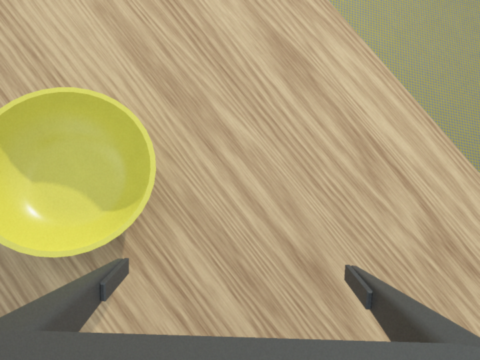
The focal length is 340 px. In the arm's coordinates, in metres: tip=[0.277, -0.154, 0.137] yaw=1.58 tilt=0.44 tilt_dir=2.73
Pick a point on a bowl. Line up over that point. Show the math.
Bowl: at (71, 171)
Where the gripper would land: (212, 272)
Gap right in the image: about -0.091 m
Gap up in the image: about 0.057 m
Image right, in the arm's axes = (cos(yaw), sin(yaw)) = (cos(1.58), sin(1.58)) = (-0.009, 1.000)
Image up, in the arm's axes = (-sin(yaw), cos(yaw)) = (-1.000, -0.009)
Move = gap right * image right + gap up * image up = -0.091 * (-0.009, 1.000) + 0.057 * (-1.000, -0.009) = (-0.056, -0.092) m
New position = tip + move = (0.277, -0.154) + (-0.056, -0.092) = (0.221, -0.246) m
Length of the move = sqrt((-0.056)^2 + (-0.092)^2) = 0.108 m
Already lined up (within 0.02 m)? 0.108 >= 0.02, so no
